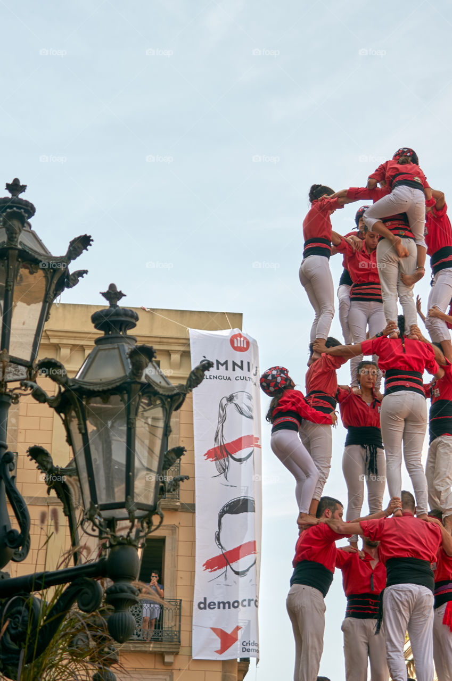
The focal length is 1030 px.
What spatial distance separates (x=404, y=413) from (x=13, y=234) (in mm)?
7266

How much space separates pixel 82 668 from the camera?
6.23 metres

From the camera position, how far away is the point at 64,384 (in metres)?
6.23

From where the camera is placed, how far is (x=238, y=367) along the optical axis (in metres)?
23.5

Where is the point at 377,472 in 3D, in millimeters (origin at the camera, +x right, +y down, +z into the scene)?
(2130, 1857, 14445)

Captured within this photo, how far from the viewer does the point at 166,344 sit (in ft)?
80.1

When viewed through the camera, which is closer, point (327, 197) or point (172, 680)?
point (327, 197)

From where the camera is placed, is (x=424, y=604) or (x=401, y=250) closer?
(x=424, y=604)

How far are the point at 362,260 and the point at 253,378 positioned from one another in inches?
302

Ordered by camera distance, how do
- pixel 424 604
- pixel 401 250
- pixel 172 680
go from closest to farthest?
pixel 424 604, pixel 401 250, pixel 172 680

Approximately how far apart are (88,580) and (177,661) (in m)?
16.4

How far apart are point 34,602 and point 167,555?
54.9 feet

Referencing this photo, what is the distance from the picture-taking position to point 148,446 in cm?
623

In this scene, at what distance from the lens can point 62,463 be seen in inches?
881

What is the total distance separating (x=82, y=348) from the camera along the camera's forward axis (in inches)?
945

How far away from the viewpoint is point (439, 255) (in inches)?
622

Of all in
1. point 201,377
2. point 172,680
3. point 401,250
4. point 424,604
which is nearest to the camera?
point 201,377

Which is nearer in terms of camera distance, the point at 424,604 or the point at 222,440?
the point at 424,604

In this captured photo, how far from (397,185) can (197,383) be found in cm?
880

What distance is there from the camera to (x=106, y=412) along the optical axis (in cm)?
628

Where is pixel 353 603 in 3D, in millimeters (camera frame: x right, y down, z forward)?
(1568, 3224, 12625)

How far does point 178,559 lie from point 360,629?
34.8ft

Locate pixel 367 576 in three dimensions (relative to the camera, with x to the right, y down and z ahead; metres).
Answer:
(1.76, 2.95, 12.80)
